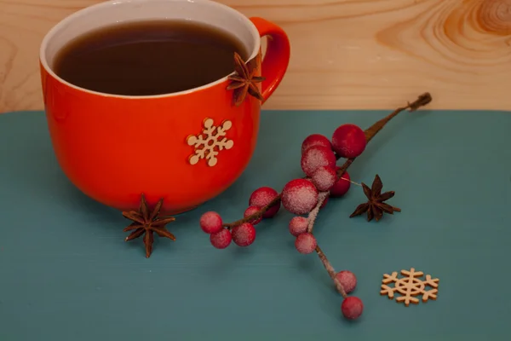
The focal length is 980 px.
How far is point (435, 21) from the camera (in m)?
0.549
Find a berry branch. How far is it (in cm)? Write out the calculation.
Location: (313, 199)
Endpoints: (218, 248), (431, 98)
Span in pixels = sqrt((431 - 218)^2 + (248 - 98)^2) = 261 px
Actual span: about 12.1 cm
Depth = focal length * actual span / span in pixels = 980 * 12.1 / 261 = 45.4 cm
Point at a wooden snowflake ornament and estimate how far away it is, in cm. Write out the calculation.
Location: (410, 286)
Endpoints: (381, 285), (438, 290)
Span in pixels = sqrt((438 - 381)^2 + (290 - 285)^2) = 57 px
Actual span: about 2.5 cm
Depth = focal length * actual span / span in pixels = 980 * 2.5 / 57 = 43.0 cm
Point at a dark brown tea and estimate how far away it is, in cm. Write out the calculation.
Location: (148, 58)
Endpoints: (53, 65), (245, 51)
Span in pixels = sqrt((245 - 53)^2 + (65 - 51)^2) = 193 px
Actual span: about 9.3 cm
Depth = focal length * actual span / span in pixels = 980 * 9.3 / 193 = 47.2 cm
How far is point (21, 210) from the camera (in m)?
0.487
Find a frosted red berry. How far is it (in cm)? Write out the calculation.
Location: (348, 141)
Endpoints: (336, 129), (361, 153)
Span in pixels = sqrt((361 - 336)^2 + (153 - 129)^2) = 35 px
Actual span: about 1.7 cm
Depth = focal length * actual span / span in pixels = 980 * 1.7 / 35 = 47.6 cm
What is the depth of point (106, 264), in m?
0.452
